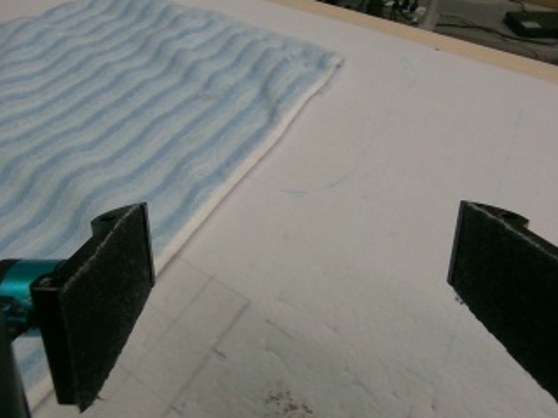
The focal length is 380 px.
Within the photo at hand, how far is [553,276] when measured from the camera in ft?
0.23

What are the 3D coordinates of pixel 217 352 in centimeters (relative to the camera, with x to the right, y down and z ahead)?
(-2.3, 5.4, 14.2)

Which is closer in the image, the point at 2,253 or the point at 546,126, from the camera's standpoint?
the point at 2,253

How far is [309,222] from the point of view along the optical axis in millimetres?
185

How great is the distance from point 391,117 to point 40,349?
22.0 centimetres

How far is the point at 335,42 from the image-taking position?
0.31 metres

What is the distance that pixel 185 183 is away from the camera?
19.7 cm

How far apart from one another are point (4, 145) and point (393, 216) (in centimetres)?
21.8

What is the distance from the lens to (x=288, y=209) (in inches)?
7.45

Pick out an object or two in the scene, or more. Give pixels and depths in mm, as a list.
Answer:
- towel (65, 112): 232 mm

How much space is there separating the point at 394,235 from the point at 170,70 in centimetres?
19.6

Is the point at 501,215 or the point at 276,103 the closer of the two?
the point at 501,215

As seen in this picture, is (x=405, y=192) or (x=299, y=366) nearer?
(x=299, y=366)

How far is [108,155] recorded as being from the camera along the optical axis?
8.20 inches

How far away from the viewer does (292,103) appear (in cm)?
24.9

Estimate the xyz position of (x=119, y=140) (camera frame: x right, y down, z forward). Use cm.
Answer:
(-9.4, -4.0, 21.8)

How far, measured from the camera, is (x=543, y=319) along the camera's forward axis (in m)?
0.07

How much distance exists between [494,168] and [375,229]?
87 mm
